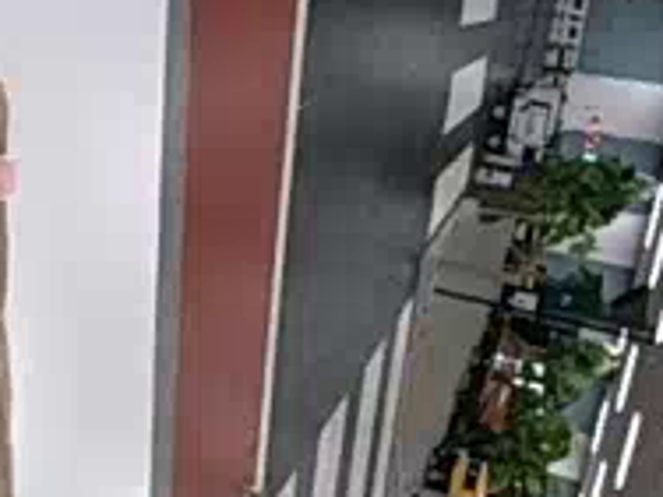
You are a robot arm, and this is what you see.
depth reading for the point at <372, 33>: 4.0 metres
more remote of the point at <350, 167> and the point at <354, 424>: the point at <354, 424>
the point at <326, 294> compared to the point at <234, 15>, nearer: the point at <234, 15>
the point at <333, 185>-to-point at <618, 322> depth gap: 2.5 metres
the point at <350, 167> / the point at <333, 185> distance: 0.3 metres
